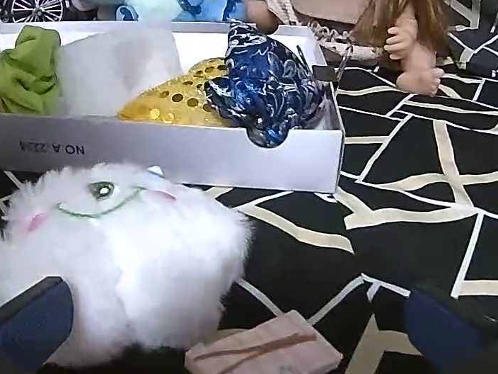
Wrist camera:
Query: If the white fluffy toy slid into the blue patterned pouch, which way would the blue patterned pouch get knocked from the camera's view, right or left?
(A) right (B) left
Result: (A) right
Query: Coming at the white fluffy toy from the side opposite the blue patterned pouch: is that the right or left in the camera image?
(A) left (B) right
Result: (A) left
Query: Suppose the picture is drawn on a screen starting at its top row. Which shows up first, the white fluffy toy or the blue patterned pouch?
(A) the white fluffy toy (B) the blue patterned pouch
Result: (B) the blue patterned pouch
